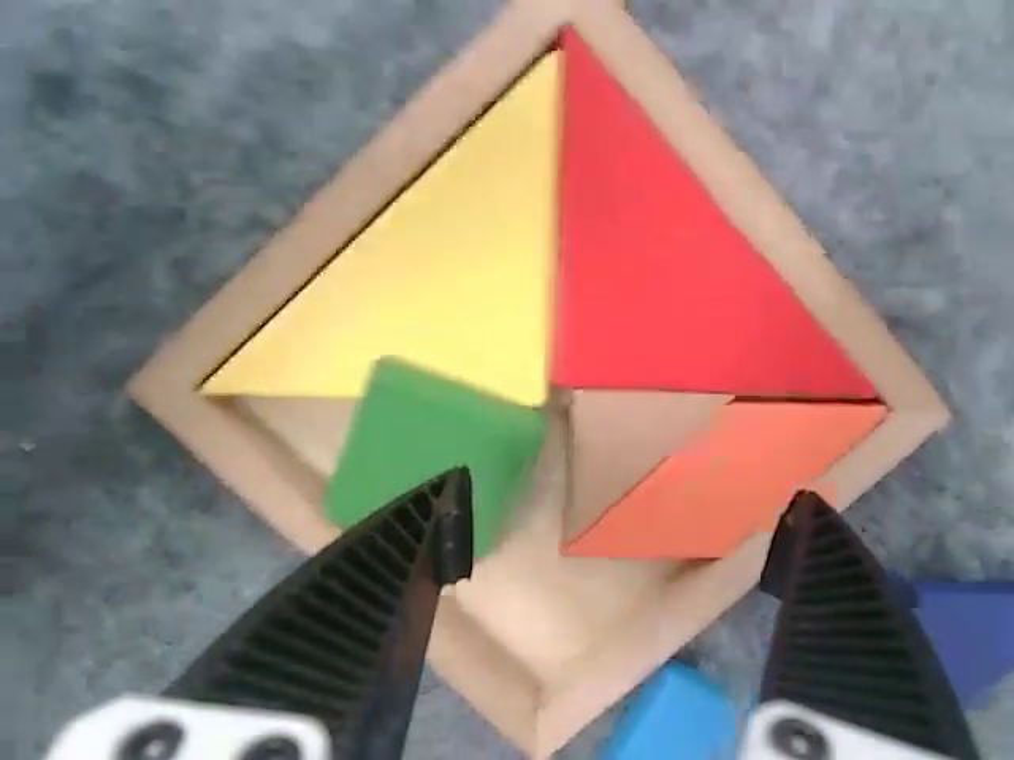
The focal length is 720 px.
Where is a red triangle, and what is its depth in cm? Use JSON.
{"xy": [670, 304], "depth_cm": 14.6}
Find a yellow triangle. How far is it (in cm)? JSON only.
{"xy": [441, 285], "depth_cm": 14.3}
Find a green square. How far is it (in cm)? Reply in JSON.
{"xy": [420, 423], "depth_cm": 14.1}
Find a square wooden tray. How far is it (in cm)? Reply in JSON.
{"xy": [547, 637], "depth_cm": 16.4}
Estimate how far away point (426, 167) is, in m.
0.140
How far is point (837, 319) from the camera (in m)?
0.147
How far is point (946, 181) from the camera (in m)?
0.153
